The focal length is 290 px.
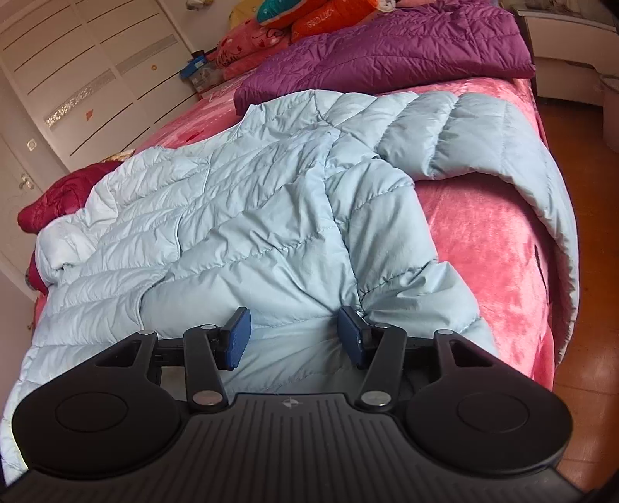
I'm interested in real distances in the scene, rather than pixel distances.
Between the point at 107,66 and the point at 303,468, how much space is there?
291.3 centimetres

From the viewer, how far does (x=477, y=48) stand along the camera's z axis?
0.614 feet

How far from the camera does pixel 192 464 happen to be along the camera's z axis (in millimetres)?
41

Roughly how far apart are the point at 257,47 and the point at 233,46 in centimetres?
18.1

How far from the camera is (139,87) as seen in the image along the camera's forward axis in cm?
200.7

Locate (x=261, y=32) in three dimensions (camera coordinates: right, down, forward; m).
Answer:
(-0.192, -1.111, 1.149)

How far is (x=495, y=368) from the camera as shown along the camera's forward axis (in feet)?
0.20

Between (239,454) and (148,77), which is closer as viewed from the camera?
(239,454)

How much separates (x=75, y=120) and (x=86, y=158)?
0.36 metres

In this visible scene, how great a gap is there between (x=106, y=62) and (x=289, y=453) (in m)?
2.93

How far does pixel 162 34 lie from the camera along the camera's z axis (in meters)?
1.97

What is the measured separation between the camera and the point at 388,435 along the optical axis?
1.90 inches

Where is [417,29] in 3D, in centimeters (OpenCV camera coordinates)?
(12.3, -22.9, 21.4)

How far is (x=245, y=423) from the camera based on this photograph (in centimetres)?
5.3

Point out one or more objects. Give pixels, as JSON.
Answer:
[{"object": "jacket", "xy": [240, 216]}]

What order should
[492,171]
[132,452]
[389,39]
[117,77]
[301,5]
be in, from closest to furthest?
[132,452], [492,171], [389,39], [301,5], [117,77]

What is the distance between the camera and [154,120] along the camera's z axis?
2.19 m

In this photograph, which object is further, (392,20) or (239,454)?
(392,20)
